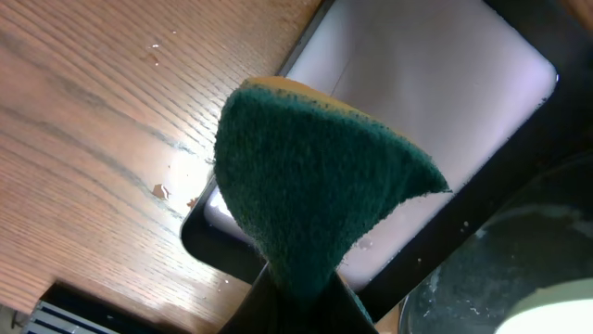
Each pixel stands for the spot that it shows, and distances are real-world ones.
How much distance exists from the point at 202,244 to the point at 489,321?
0.31m

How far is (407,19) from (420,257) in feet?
0.61

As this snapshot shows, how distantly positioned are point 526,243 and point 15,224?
46.1 cm

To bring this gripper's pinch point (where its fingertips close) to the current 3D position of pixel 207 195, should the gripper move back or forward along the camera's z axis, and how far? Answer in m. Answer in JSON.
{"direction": "forward", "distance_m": 0.140}

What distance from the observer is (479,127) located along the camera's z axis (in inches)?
9.09

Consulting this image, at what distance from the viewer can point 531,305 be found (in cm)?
31.0

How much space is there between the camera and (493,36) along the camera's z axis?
0.671 feet

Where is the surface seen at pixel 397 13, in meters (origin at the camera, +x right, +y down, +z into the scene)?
(0.065, -0.102, 0.198)

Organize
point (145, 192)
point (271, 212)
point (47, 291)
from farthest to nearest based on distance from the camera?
point (47, 291) → point (145, 192) → point (271, 212)

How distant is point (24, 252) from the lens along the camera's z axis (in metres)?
0.27

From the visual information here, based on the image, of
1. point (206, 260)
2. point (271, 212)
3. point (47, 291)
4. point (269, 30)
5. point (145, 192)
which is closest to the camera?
point (271, 212)

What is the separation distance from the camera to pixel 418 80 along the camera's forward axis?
0.708ft

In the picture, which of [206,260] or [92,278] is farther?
[92,278]

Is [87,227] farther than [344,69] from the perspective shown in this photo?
Yes

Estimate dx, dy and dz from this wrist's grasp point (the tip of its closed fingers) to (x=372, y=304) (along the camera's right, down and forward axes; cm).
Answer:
(6.8, 9.2, 17.9)

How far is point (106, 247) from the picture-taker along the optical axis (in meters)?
0.27

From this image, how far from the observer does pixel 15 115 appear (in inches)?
8.78

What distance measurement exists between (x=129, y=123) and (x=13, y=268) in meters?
0.20

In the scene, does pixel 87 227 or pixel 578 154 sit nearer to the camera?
pixel 578 154

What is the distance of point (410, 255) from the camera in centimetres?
26.4

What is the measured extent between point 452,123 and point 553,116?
0.07 meters

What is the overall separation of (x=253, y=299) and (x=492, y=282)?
314 millimetres

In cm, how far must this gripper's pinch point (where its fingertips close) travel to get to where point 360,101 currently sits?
15.7

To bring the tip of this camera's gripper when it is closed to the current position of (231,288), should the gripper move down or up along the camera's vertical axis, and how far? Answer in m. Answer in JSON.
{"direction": "down", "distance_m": 0.085}

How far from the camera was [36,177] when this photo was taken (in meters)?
0.24

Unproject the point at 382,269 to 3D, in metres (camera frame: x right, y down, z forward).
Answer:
(0.078, 0.096, 0.283)

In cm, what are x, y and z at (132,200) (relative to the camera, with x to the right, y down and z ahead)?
(-14.1, 2.8, 25.4)
